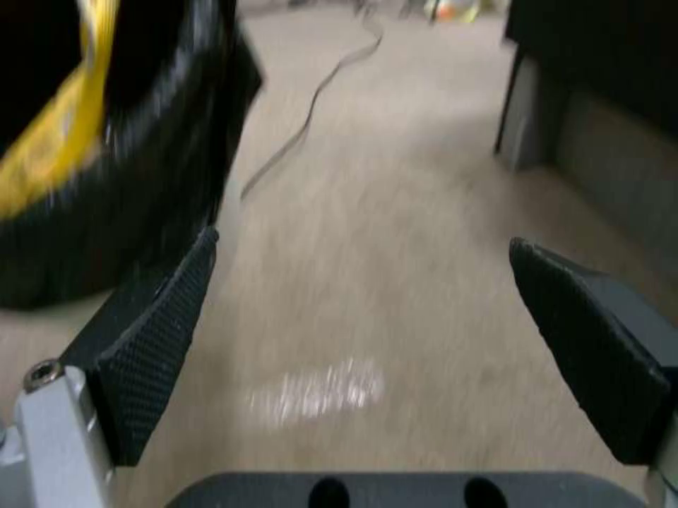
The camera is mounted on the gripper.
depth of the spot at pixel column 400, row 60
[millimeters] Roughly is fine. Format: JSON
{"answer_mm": 1248}
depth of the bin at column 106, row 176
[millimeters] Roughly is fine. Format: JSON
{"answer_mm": 123}
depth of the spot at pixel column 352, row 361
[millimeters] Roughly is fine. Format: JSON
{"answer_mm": 416}
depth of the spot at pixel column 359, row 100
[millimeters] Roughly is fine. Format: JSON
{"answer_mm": 988}
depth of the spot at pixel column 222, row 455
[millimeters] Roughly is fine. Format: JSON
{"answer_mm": 359}
